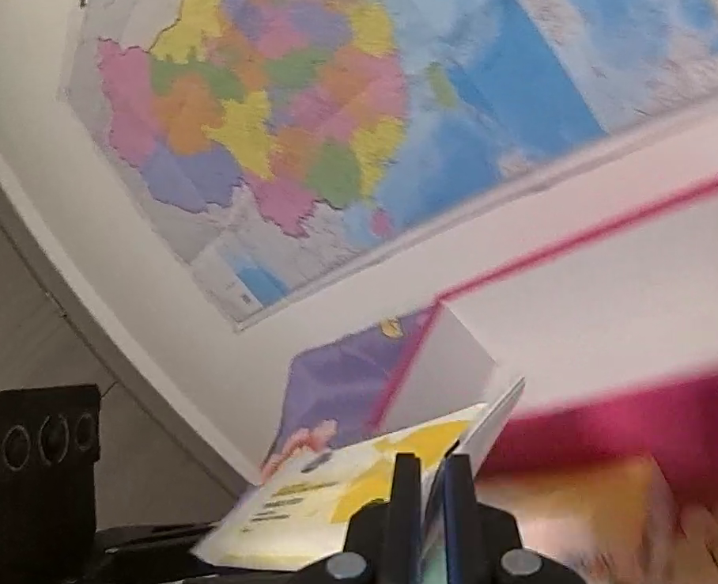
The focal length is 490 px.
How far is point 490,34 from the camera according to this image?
1.111ft

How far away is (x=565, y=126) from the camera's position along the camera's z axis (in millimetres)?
350

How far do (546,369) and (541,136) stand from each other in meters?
0.198

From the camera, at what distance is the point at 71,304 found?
4.560 feet

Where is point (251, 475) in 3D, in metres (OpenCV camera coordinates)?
(-0.383, 0.613, 1.566)

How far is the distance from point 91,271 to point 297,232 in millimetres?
1000

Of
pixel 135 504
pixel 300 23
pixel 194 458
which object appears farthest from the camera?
pixel 194 458

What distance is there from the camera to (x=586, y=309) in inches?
14.40

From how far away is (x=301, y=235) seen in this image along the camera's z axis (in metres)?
0.633

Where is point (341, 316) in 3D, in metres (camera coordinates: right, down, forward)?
(-0.026, 0.035, 0.699)

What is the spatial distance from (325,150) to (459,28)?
0.694 feet

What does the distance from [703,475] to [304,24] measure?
1.608 ft

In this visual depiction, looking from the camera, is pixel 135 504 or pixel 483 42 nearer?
pixel 483 42

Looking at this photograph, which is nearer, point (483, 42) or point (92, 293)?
point (483, 42)

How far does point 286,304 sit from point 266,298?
4.4cm

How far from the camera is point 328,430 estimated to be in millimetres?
619

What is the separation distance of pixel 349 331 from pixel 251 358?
0.351 meters

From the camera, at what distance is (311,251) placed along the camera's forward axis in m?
0.642

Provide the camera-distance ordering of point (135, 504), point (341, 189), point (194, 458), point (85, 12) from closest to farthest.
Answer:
point (341, 189)
point (85, 12)
point (135, 504)
point (194, 458)

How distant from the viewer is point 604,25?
28.3 cm

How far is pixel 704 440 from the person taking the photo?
18.0 centimetres

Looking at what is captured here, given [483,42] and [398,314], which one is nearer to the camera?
[483,42]

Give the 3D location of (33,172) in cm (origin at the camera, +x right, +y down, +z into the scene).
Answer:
(-94.2, -36.7, 114.6)
